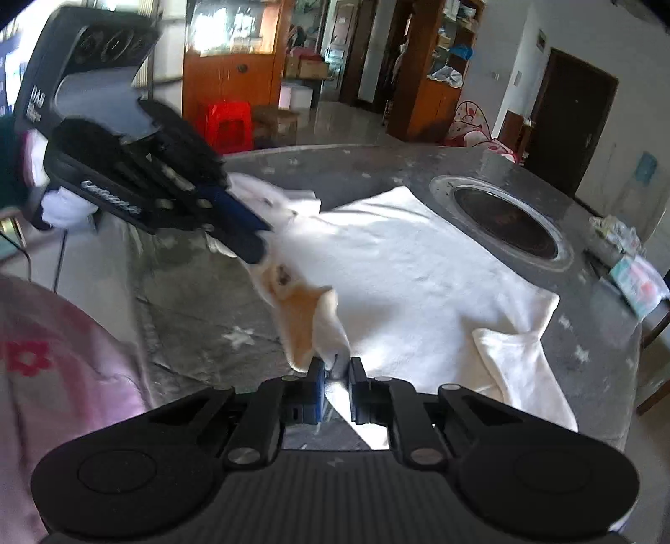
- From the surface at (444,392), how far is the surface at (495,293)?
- I get 0.283 m.
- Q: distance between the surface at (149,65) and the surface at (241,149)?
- Best guess: 0.840 m.
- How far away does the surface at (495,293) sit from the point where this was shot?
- 0.322 m or so.
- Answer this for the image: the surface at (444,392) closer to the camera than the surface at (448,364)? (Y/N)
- Y
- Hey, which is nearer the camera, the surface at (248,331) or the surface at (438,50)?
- The surface at (248,331) is closest.
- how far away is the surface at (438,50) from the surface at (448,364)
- They're about 3.806 m apart.
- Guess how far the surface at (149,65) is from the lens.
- That's 1.082 m.
